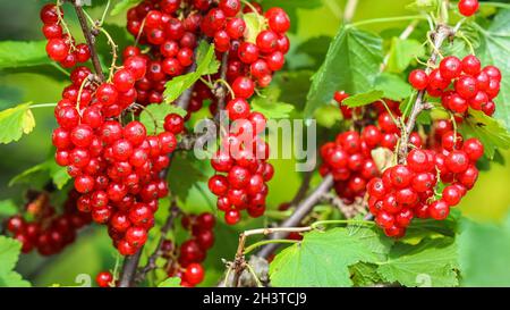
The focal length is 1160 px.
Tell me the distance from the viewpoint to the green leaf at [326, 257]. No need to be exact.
Around 52 cm.
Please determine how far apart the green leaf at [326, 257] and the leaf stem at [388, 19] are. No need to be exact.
Around 15 cm.
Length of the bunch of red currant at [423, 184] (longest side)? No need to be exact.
Around 6 cm.
